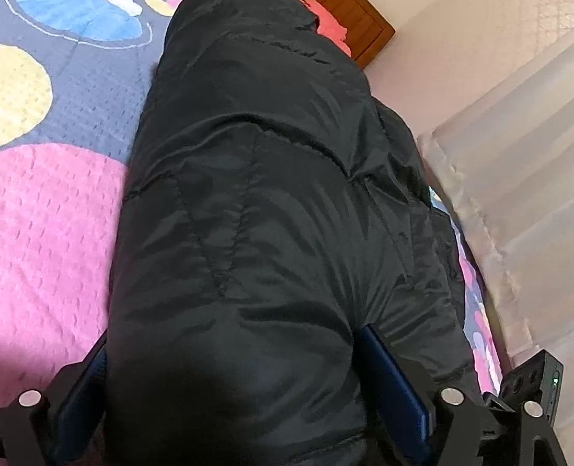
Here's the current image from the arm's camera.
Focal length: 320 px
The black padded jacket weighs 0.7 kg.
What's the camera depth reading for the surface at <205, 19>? 15.0 centimeters.
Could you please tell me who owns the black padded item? I'm sorry, but the photo doesn't show who owns it.
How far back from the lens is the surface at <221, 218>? 8.5 centimeters.
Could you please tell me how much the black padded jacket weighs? The black padded jacket weighs 0.7 kg.
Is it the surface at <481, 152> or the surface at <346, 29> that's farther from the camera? The surface at <346, 29>.
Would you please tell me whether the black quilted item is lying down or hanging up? It is lying down on the patterned fabric.
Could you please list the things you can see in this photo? I can see a black padded jacket, a colourful patterned fabric beneath it, a pale beige surface at the right, and parts of a dark gripper at the bottom edge.
